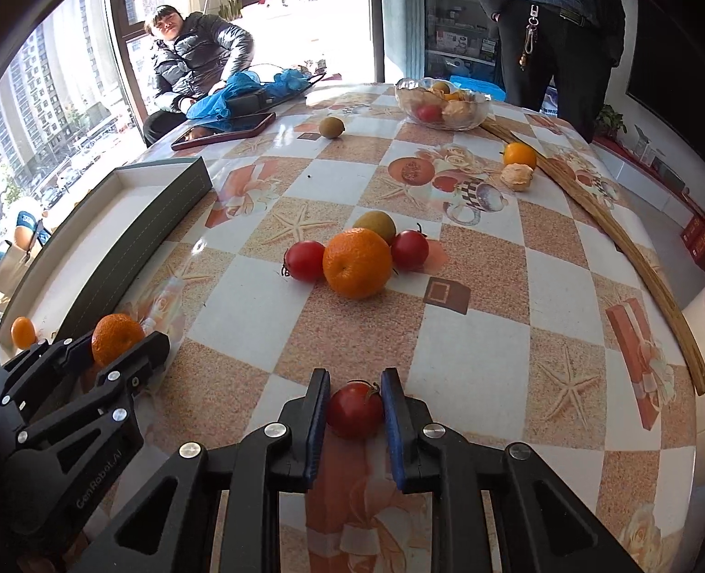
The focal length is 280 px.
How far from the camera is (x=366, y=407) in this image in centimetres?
10.1

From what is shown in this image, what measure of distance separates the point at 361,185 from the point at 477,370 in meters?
0.165

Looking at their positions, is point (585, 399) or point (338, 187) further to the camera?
point (338, 187)

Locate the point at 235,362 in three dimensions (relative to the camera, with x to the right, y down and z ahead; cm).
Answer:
(-6.1, 3.9, 13.5)

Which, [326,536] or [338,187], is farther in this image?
[338,187]

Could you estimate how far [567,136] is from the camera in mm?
319

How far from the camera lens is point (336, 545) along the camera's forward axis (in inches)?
3.18

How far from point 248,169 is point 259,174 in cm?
2.2

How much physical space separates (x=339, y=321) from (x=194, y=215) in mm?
168

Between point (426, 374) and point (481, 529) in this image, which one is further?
point (426, 374)

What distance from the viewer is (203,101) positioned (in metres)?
0.385

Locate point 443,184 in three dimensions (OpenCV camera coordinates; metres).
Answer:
(0.076, -0.086, 0.218)

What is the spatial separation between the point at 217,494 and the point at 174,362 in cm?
10.0

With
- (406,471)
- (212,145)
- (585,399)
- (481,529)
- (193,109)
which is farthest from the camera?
(193,109)

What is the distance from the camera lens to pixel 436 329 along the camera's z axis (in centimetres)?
14.1

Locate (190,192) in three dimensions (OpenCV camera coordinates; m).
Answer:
(-0.143, -0.086, 0.212)

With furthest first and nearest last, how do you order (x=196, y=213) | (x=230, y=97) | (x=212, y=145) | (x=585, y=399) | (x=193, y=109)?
(x=193, y=109) → (x=230, y=97) → (x=212, y=145) → (x=196, y=213) → (x=585, y=399)

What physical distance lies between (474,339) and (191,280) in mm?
179

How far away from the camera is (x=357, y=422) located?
0.100 m

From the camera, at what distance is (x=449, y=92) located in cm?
29.8

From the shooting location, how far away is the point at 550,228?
0.610 feet

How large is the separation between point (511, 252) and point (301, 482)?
0.181m

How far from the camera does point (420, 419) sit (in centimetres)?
8.3
